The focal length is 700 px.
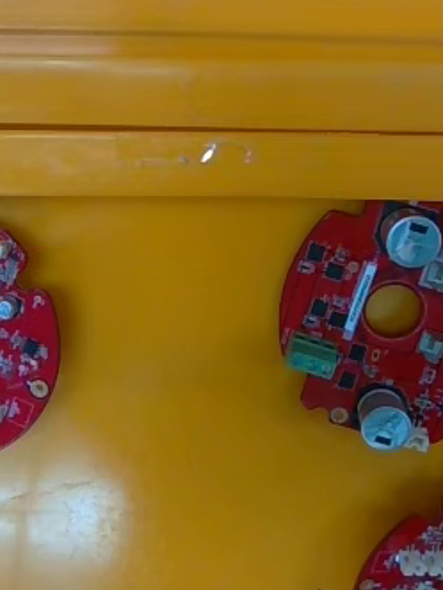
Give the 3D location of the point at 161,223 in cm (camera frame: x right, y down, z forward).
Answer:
(-2.0, -2.4, 23.0)

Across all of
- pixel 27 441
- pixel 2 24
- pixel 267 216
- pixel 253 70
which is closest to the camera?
pixel 253 70

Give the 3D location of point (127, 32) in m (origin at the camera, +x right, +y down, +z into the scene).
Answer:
(-0.029, -0.079, 0.209)

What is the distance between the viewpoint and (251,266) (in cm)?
23.8

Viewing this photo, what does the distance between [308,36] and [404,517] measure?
18.2 cm

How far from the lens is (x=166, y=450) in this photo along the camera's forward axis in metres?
0.260

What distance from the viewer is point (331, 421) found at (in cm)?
25.4

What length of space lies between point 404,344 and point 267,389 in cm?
5.0

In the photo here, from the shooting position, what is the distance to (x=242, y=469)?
0.869 ft

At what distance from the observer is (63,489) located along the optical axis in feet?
0.862

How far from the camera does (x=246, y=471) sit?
10.45 inches

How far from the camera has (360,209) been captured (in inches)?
9.16

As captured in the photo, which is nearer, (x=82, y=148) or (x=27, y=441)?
(x=82, y=148)

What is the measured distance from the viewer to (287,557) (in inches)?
11.07

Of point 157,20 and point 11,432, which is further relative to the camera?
point 11,432

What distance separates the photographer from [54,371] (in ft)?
0.752

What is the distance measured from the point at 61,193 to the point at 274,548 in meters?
0.180

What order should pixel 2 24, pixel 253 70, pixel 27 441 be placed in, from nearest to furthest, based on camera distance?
pixel 253 70 < pixel 2 24 < pixel 27 441

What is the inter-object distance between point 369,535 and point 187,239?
0.459 ft

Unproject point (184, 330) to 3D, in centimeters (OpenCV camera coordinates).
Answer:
(-1.3, 1.2, 24.4)

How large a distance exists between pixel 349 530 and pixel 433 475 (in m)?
0.039

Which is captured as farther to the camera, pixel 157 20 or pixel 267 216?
pixel 267 216

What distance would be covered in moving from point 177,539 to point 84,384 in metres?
0.076
